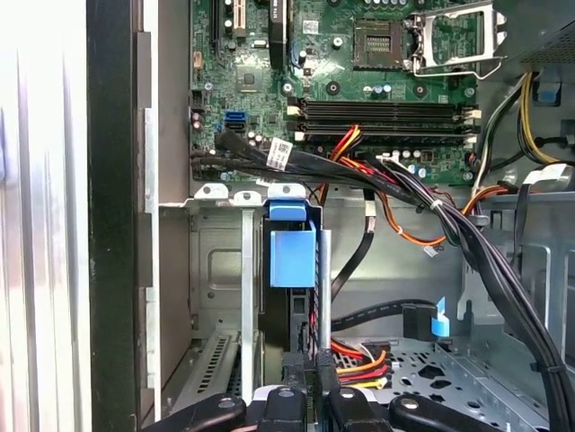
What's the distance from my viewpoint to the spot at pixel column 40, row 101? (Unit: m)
That's 0.309m.
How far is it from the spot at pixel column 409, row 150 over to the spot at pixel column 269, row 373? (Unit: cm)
Just about 21.7cm.
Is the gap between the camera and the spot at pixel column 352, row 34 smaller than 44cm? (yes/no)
yes
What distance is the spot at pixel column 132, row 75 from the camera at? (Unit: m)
The spot at pixel column 132, row 75 sits about 0.144m away.
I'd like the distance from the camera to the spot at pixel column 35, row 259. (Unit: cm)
I'd say 31.6cm.
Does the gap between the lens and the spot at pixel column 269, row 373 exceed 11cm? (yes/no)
yes
